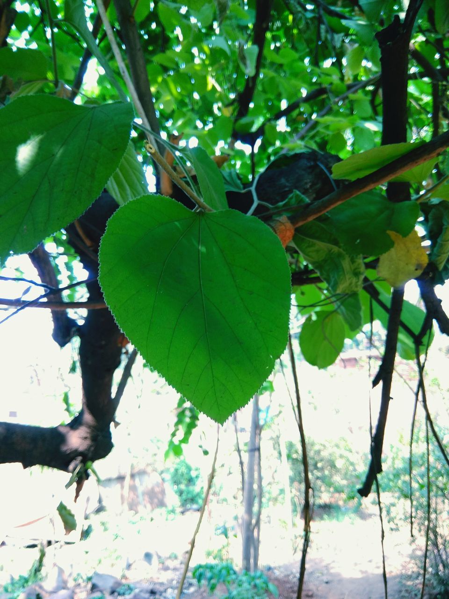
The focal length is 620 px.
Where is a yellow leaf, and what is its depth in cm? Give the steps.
Position in the image: (402, 259)
Edges: (388, 282), (417, 233)
Size in the image = √((417 - 388)² + (282 - 233)²) = 57 px
Real size ≈ 6.0 cm
Distance from the camera = focal length × real size / size in the image = 620 × 6.0 / 57 = 65.3 cm
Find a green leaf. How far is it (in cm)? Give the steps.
Position in the image: (198, 297)
Edges: (133, 200), (259, 387)
Size in the image = √((259 - 133)² + (387 - 200)²) = 225 px
Real size ≈ 16.9 cm
Distance from the camera = focal length × real size / size in the image = 620 × 16.9 / 225 = 46.6 cm
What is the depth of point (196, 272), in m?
0.476
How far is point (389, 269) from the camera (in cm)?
67.0
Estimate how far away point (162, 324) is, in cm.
45.8
